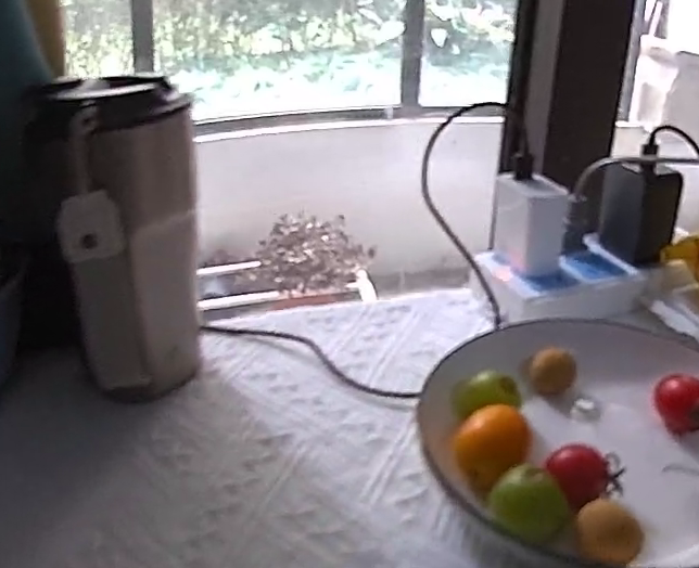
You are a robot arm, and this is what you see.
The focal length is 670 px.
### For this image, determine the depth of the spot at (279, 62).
I'd estimate 1.82 meters.

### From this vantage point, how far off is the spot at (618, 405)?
Its depth is about 0.32 meters.

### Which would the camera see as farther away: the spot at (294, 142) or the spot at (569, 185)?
The spot at (294, 142), I'd say.

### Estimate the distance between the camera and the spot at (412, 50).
Maybe 1.88 meters.

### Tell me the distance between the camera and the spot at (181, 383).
0.36 meters.

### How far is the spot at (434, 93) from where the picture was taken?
Around 1.94 meters.

